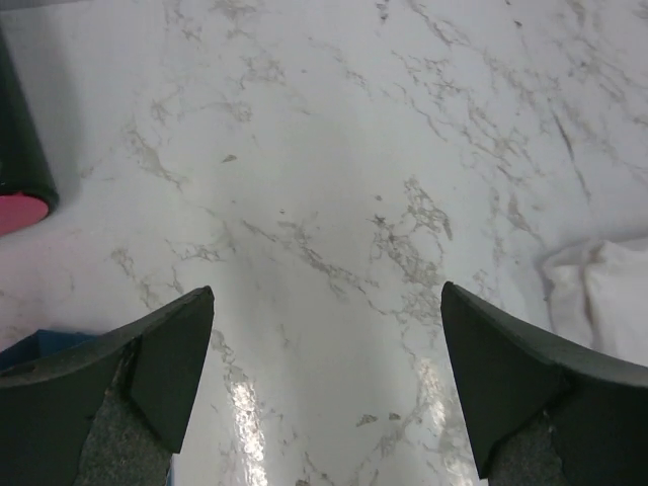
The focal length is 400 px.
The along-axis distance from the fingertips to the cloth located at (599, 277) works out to 0.08 metres.
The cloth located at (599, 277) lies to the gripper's right.
